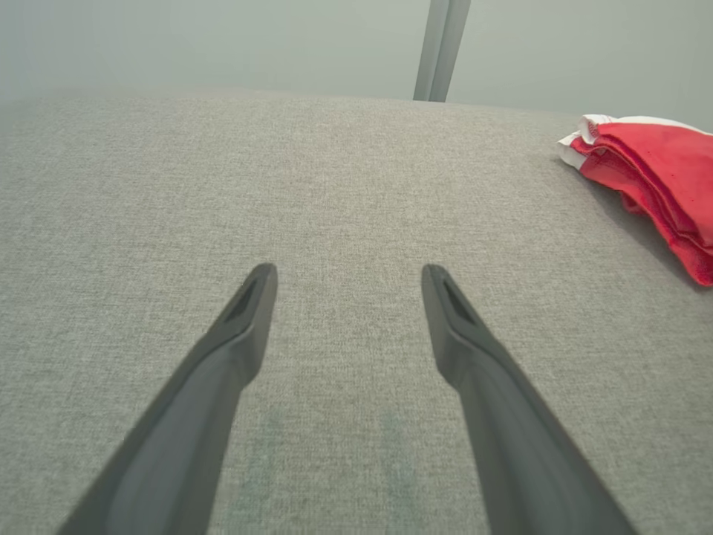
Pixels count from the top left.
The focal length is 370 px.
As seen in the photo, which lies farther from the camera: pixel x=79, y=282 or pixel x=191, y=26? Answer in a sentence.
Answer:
Depth comparison of pixel x=79, y=282 and pixel x=191, y=26: the farther is pixel x=191, y=26.
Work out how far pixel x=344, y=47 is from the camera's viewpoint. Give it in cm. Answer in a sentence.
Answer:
From the lens, pixel x=344, y=47 is about 62.6 centimeters away.
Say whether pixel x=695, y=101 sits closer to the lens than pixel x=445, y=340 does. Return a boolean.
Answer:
false
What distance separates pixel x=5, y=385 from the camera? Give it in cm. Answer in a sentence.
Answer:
The distance between the lens and pixel x=5, y=385 is 14.0 centimeters.
